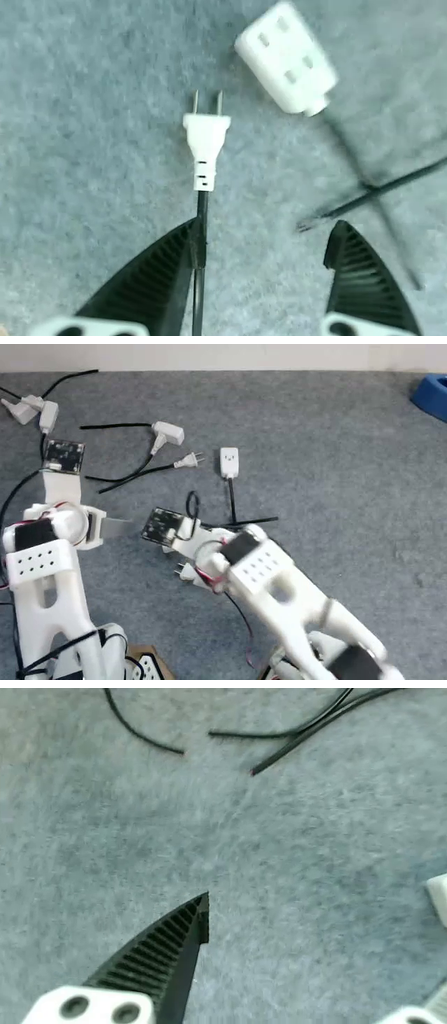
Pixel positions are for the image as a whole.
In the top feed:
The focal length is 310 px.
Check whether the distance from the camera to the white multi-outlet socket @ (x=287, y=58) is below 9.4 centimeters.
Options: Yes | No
No
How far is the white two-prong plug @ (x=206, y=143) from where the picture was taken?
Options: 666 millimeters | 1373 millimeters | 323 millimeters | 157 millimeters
157 millimeters
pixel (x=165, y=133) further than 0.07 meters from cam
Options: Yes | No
Yes
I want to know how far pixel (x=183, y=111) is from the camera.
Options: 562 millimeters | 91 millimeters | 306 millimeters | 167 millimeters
167 millimeters
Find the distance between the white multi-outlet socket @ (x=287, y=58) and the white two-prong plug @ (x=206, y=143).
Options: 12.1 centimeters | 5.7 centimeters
5.7 centimeters
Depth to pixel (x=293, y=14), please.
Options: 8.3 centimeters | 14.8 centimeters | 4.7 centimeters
14.8 centimeters
